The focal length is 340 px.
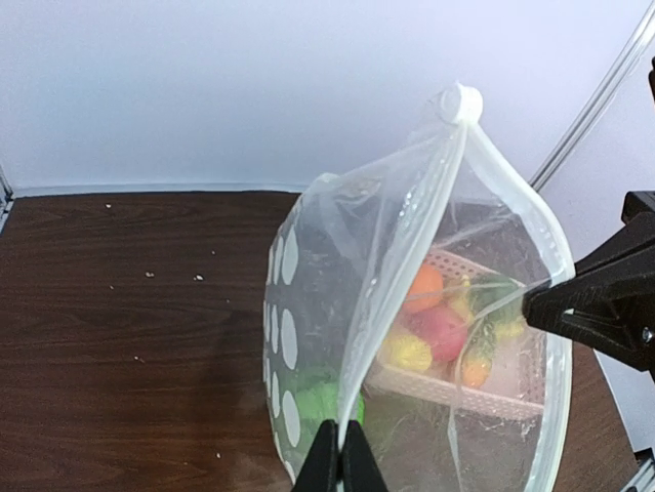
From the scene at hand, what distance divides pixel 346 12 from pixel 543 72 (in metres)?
0.40

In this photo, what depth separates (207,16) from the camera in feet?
1.20

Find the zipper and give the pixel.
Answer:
(438,205)

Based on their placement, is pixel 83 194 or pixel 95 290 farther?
pixel 83 194

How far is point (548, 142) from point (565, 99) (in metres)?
0.12

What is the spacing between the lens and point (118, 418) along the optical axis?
309mm

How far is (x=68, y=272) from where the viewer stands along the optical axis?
39.8cm

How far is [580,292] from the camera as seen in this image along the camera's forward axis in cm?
11.4

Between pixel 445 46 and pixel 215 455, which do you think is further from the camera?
pixel 445 46

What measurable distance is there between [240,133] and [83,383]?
0.43 metres

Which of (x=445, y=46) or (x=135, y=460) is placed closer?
(x=135, y=460)

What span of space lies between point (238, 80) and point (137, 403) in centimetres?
44.6

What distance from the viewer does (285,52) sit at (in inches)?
17.10

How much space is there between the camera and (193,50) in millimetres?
399

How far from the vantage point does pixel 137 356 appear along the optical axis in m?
0.36

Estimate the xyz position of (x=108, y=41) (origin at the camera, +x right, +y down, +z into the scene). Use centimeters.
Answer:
(-29.8, -27.8, 34.7)

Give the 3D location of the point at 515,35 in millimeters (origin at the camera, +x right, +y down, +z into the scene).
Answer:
(315, -362, 452)

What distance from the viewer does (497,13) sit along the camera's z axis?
421 mm
